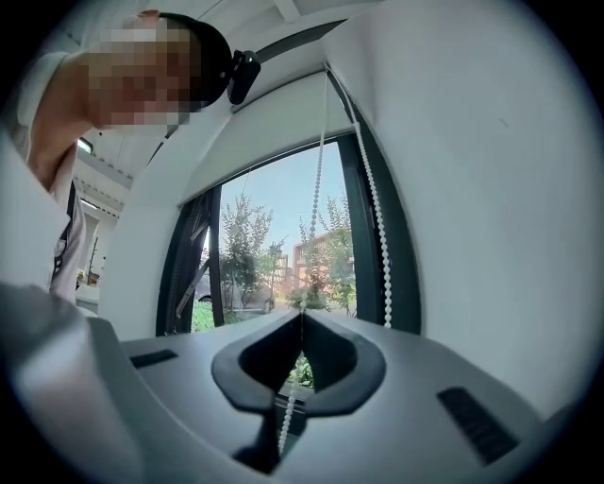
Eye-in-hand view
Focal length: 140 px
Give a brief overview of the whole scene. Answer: A fisheye view shows a gripper with dark jaws in front of a dark-framed window with a pale roller blind and a beaded cord. Trees and a building can be seen outside under a bright sky. A person wearing dark headgear leans in from the upper left, with their face pixelated.
Estimate the true distance between pixel (234, 133) and the blind seen at (269, 128). Give it in cm. Answer: 27.3
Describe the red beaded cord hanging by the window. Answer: The beaded cord hanging by the window is white, not red.
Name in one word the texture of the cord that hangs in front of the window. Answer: Beaded
